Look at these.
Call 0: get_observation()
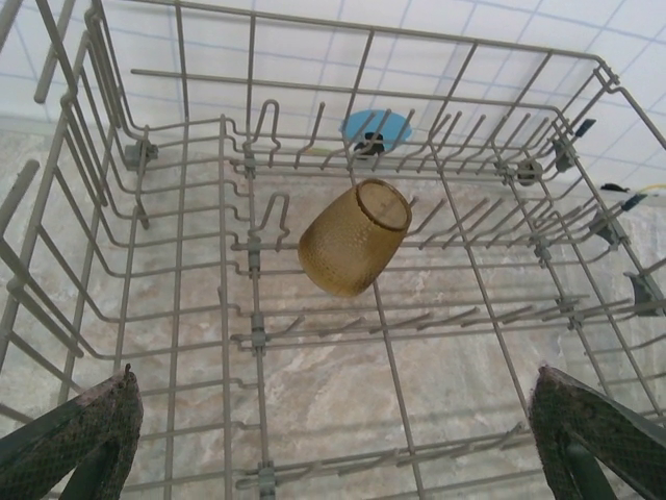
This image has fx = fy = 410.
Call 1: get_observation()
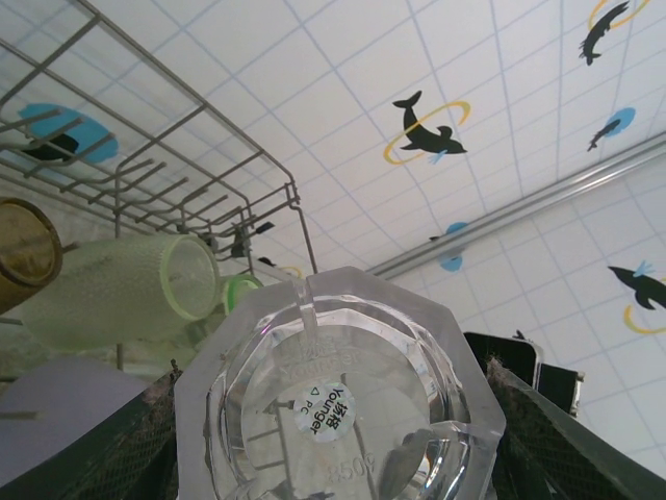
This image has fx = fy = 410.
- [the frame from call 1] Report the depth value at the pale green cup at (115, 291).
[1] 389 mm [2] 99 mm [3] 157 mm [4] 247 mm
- 4
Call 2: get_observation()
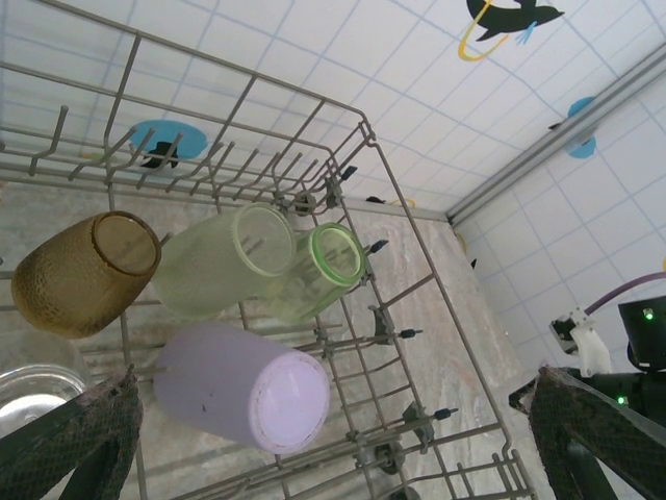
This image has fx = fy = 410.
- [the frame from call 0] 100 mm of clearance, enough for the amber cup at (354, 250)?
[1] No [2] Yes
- 2
